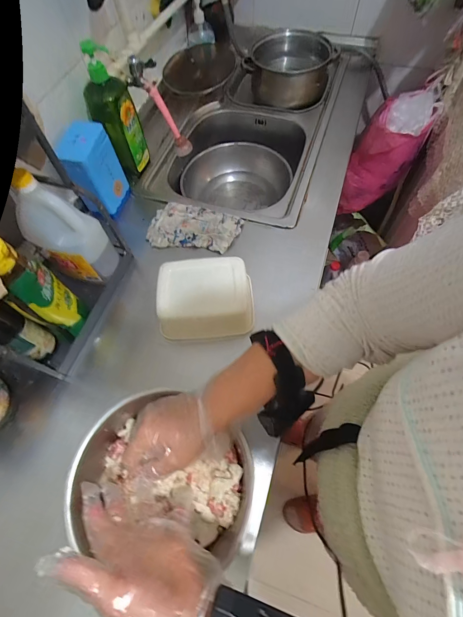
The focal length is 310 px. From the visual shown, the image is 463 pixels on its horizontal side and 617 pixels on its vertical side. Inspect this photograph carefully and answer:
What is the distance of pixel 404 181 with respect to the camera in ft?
3.611

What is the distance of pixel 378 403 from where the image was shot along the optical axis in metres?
0.267

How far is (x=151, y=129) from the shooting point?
85.6 cm

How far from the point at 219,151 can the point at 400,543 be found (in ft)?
3.439

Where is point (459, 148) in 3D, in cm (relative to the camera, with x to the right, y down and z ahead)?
(55.2, -38.7, 75.4)

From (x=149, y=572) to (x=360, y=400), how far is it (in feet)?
0.956

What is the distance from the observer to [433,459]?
19.8 cm

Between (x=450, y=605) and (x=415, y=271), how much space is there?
20.7 cm

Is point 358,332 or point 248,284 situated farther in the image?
point 248,284

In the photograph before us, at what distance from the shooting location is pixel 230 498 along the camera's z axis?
1.429 feet

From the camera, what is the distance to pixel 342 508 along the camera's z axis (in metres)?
0.346

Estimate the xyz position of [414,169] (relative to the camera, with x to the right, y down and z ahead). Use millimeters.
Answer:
(622, -471, 1054)

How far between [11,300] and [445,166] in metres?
1.004

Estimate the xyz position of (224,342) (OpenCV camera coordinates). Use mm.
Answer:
(-15, 68, 621)

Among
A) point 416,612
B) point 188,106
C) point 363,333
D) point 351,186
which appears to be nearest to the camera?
point 416,612

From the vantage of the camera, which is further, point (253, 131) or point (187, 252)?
point (253, 131)

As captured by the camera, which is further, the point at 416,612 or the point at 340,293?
the point at 340,293

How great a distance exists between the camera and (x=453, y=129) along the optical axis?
83.8 centimetres

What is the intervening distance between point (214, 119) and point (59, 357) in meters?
0.860

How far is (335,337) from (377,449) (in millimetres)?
113

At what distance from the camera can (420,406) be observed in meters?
0.211

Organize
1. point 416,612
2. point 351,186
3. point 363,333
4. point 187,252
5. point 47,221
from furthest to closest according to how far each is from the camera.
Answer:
point 351,186 > point 187,252 > point 47,221 > point 363,333 > point 416,612

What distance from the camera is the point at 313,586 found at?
40.56 inches
